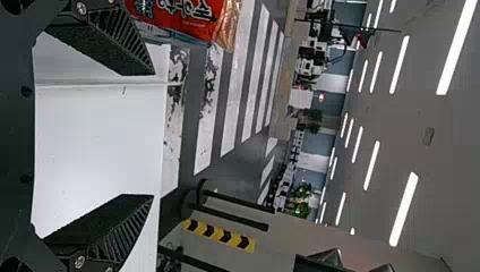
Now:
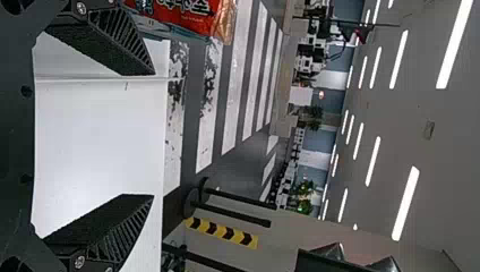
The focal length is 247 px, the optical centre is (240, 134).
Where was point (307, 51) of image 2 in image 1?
[308, 54]
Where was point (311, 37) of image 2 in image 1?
[312, 40]
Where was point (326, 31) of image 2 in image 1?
[327, 34]
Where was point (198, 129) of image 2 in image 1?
[197, 131]
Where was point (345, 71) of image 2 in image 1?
[346, 75]
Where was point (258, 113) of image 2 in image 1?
[258, 115]
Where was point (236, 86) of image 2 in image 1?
[236, 87]
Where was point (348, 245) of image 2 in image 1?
[345, 250]
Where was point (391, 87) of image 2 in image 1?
[391, 92]
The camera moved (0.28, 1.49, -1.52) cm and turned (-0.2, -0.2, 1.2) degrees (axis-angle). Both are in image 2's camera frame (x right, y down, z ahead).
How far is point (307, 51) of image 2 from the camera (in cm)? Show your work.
In image 1: (308, 54)
Lens distortion: small
Without the rotation = (308, 54) rotated by (0.2, 0.2, -1.2) degrees = (307, 52)
Shift in y = 52 − 51 = 1 px, too small to triangulate
Estimated depth ≈ 860.6 cm
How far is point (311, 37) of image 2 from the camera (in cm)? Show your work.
In image 1: (312, 40)
Lens distortion: small
Without the rotation = (312, 40) rotated by (0.2, 0.2, -1.2) degrees = (311, 37)
Shift in x = 311 − 311 = 0 px, too small to triangulate
Estimated depth ≈ 843.0 cm
